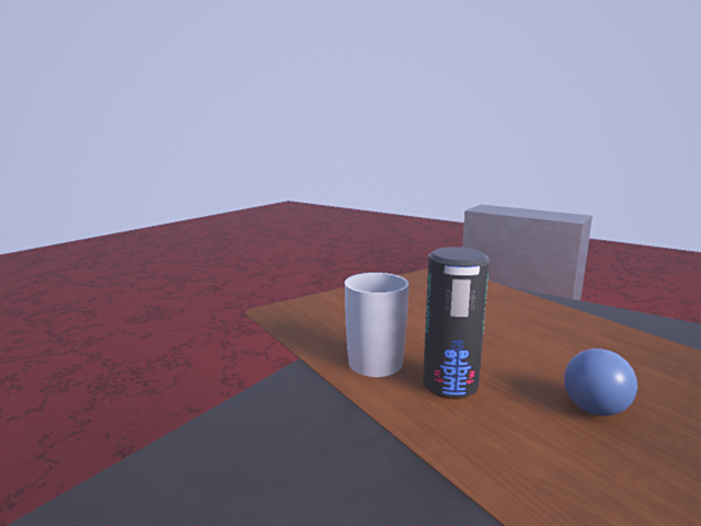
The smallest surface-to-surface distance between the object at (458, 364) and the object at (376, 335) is 26mm.
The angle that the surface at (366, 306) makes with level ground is 90 deg.
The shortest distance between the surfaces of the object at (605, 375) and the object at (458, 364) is 72mm.
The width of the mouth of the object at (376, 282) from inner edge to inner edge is 60mm.
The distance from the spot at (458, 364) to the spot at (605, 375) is 118mm.
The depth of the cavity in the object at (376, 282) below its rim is 86mm.
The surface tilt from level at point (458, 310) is 90 deg.
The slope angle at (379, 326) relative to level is 89 deg.
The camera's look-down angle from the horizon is 16 deg.
